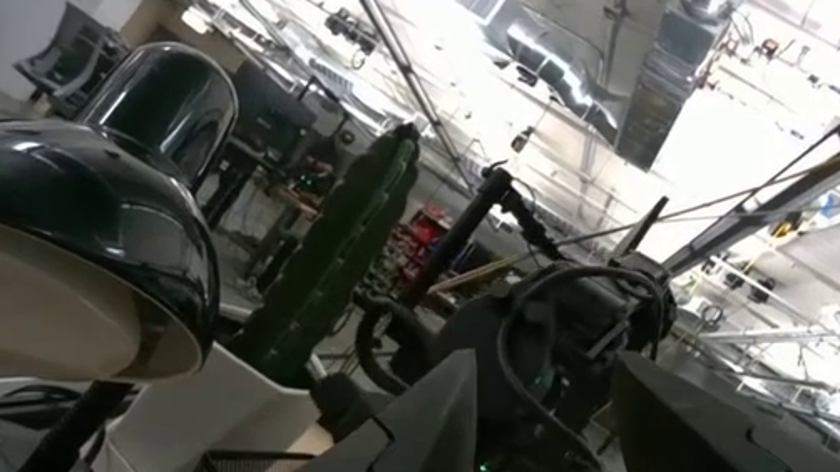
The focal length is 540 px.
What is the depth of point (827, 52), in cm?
267.8
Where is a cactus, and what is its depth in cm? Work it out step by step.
Position in the image: (310, 293)
Opposite edges: (309, 231), (368, 270)
Span in the image = √((368 - 309)² + (270 - 231)²) = 71 px
True span ≈ 6.0 cm
Distance from the camera = focal length · true span / span in the image = 540 · 6.0 / 71 = 45.6 cm
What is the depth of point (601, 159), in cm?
491.1
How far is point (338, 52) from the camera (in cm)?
498.6
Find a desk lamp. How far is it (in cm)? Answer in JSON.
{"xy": [89, 266], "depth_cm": 17.9}
